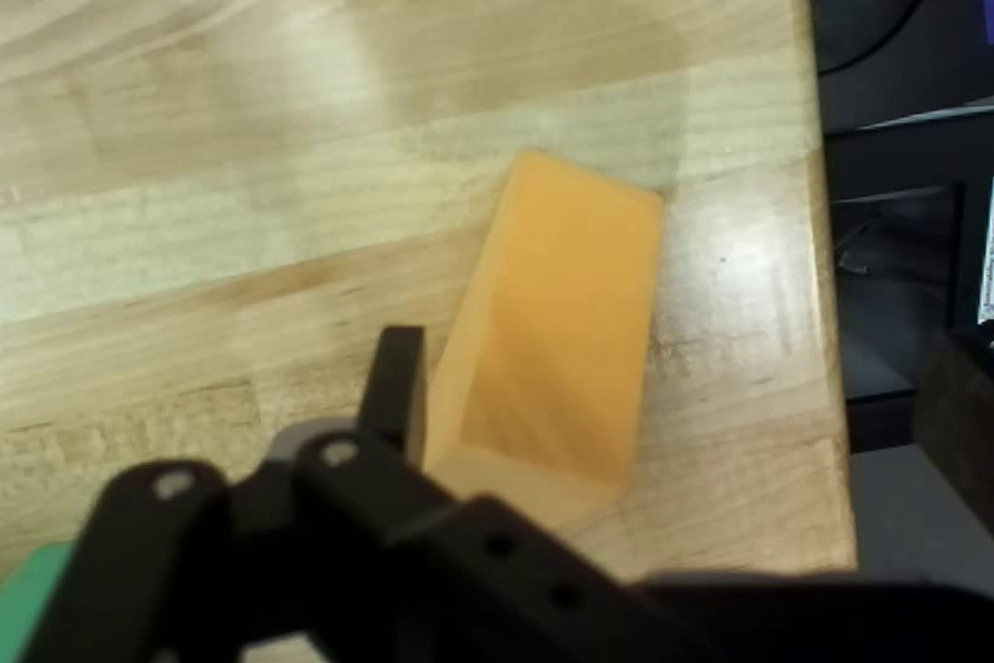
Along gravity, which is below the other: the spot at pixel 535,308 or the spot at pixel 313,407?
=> The spot at pixel 313,407
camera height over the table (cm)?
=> About 21.6 centimeters
